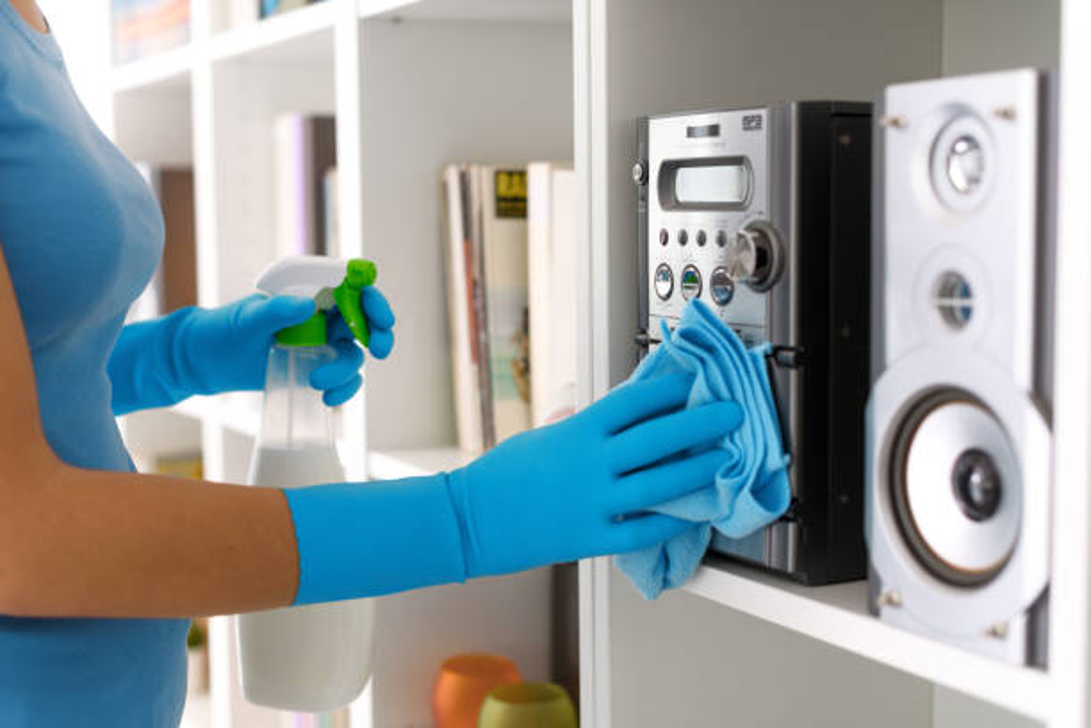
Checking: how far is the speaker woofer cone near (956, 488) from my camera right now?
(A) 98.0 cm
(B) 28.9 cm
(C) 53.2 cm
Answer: (A) 98.0 cm
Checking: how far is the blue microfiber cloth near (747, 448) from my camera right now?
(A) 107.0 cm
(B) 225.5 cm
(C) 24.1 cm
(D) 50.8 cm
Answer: (A) 107.0 cm
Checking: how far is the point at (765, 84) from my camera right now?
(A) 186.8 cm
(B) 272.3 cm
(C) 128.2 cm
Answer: (C) 128.2 cm
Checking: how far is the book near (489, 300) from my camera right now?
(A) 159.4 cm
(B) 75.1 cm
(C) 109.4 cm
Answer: (A) 159.4 cm
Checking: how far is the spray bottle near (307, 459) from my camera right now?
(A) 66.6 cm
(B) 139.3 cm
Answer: (B) 139.3 cm
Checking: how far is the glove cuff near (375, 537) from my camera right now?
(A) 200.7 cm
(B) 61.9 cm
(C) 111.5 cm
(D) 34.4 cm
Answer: (C) 111.5 cm
